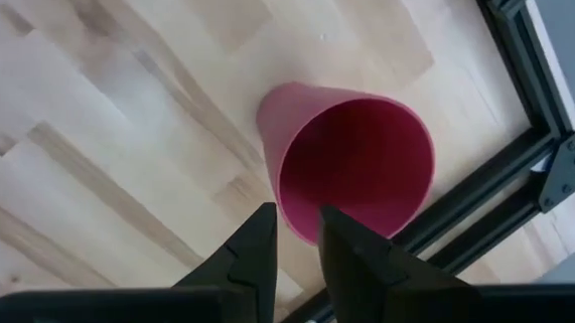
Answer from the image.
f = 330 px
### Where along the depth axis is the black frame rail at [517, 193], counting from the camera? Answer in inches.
13.2

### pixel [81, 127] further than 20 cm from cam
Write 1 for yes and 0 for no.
1

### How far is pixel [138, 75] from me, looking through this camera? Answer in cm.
23.4

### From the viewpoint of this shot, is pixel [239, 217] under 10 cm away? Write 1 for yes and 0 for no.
0

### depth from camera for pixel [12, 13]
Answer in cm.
20.5

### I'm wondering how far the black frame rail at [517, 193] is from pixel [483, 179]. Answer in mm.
53

